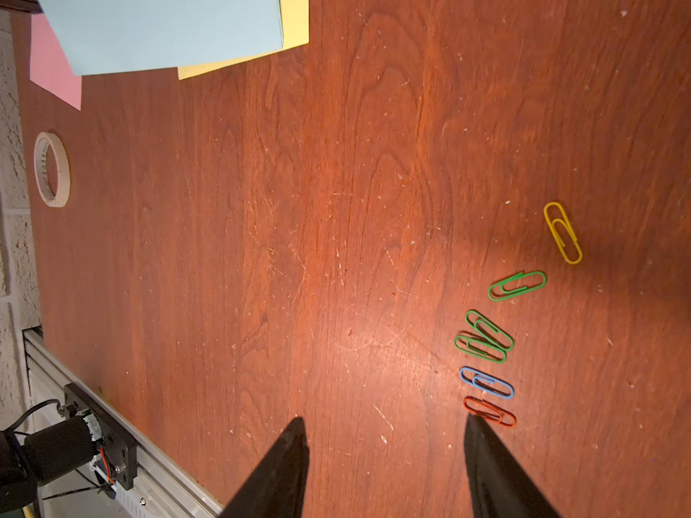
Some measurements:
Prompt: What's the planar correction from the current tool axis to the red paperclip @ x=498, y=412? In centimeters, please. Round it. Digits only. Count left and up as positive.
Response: (-6, -5)

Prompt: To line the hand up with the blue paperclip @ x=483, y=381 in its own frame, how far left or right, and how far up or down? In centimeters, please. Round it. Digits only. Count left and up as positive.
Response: (-5, -4)

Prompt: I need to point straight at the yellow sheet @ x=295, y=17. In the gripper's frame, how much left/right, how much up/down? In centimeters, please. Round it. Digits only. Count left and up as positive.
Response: (6, 13)

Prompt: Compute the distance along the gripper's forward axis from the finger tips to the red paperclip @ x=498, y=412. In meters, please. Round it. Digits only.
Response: 0.05

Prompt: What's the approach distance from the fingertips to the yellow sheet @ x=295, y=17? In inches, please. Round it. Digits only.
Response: 7

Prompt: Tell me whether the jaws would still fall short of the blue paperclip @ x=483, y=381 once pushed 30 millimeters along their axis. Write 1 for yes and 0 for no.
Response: 1

